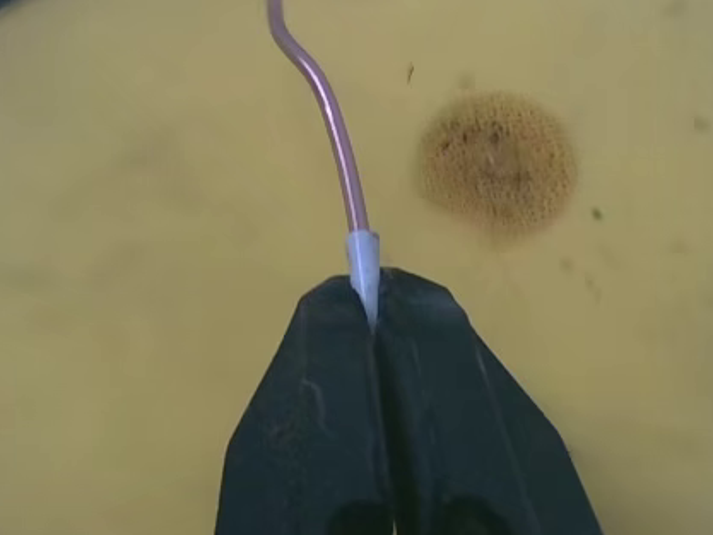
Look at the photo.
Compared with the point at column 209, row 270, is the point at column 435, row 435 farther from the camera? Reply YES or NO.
NO
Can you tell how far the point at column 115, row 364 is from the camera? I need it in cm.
13.5 centimetres
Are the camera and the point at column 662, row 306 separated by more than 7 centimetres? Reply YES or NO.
YES
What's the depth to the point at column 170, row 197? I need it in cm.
15.4 centimetres
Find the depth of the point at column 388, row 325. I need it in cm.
8.2 centimetres
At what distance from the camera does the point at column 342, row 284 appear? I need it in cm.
9.2 centimetres
